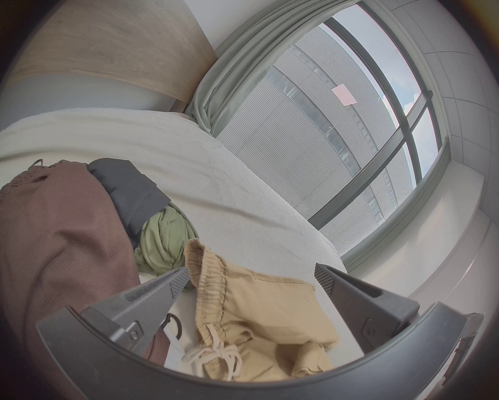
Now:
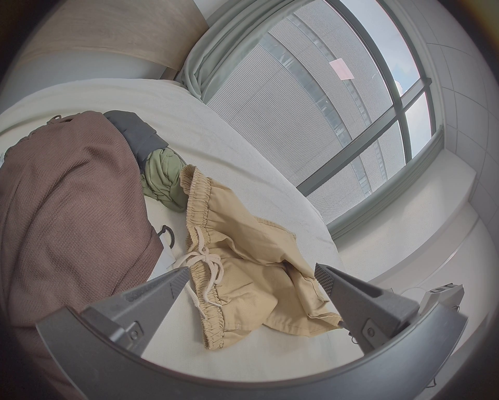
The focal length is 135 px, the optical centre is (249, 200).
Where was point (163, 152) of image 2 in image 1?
[163, 218]
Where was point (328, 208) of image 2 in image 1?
[341, 240]
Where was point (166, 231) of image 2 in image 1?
[171, 320]
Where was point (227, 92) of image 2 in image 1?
[236, 125]
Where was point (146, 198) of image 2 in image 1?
[144, 276]
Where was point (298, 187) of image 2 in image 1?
[310, 219]
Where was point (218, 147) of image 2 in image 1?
[228, 191]
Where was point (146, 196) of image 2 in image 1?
[144, 274]
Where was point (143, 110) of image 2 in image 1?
[146, 150]
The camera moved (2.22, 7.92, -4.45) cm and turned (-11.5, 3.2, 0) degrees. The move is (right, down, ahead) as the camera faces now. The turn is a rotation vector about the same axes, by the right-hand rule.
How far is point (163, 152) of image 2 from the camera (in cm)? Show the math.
Same point in image 1: (163, 218)
Lens distortion: too large to triangulate
Depth by eye ≈ 21.3 cm
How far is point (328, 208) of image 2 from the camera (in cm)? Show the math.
Same point in image 1: (341, 240)
Lens distortion: too large to triangulate
Depth by eye ≈ 160.2 cm
